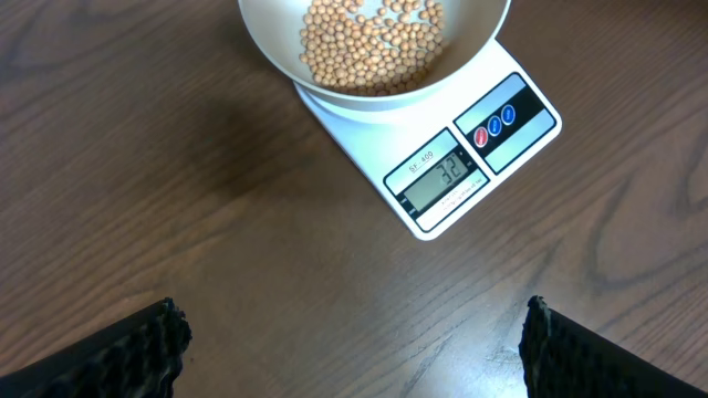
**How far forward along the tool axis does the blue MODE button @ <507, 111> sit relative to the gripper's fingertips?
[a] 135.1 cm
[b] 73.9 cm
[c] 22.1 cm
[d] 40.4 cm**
[c]

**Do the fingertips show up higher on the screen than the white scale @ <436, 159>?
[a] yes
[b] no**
[b]

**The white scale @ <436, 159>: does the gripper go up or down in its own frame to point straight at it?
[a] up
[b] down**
[b]

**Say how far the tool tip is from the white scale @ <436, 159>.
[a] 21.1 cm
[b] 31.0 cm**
[a]

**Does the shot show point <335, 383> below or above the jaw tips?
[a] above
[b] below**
[b]

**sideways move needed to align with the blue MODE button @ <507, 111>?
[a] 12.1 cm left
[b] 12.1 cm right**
[b]

